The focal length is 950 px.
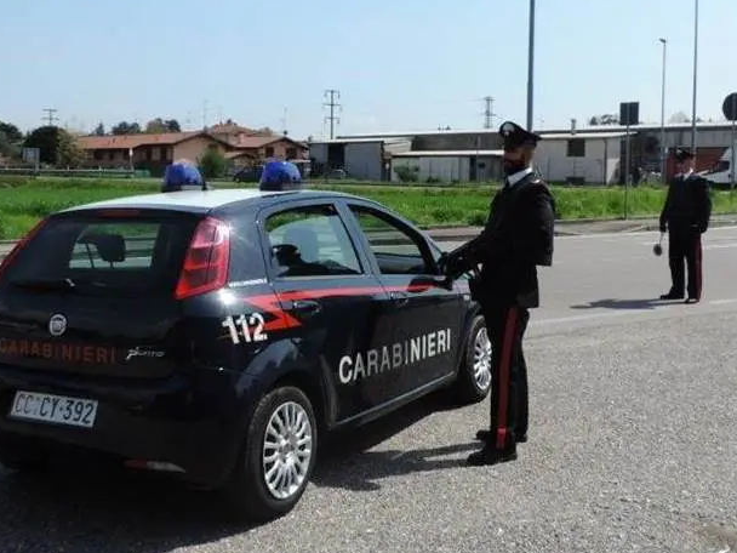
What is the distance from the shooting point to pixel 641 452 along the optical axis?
18.4 ft

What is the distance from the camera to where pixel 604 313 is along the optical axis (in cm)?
1131

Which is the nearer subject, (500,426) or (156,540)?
(156,540)

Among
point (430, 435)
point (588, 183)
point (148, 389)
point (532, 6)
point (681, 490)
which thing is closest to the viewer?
point (148, 389)

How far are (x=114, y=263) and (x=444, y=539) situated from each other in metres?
2.00

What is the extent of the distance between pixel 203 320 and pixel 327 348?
32.9 inches

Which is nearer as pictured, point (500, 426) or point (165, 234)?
point (165, 234)

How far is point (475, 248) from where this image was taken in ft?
17.9

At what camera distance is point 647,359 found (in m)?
8.38

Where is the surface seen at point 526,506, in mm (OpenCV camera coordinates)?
(768, 1116, 4661)

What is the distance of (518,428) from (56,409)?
2709mm

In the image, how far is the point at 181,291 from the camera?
4148 millimetres

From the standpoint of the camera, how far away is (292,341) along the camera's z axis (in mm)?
4493

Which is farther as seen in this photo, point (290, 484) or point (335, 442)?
point (335, 442)

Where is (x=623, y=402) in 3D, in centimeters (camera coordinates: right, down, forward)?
(181, 89, 682)

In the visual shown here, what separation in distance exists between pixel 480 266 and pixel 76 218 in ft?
7.55

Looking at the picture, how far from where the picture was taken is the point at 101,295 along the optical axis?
4247mm

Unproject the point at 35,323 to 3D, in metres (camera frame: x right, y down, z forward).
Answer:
(-1.52, 0.21, 4.31)

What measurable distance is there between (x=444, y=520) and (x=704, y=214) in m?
9.11

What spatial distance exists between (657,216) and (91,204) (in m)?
30.3

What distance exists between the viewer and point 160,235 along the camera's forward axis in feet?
14.6

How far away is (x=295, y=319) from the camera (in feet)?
14.9

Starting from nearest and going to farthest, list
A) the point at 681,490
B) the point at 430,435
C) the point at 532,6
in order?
the point at 681,490, the point at 430,435, the point at 532,6
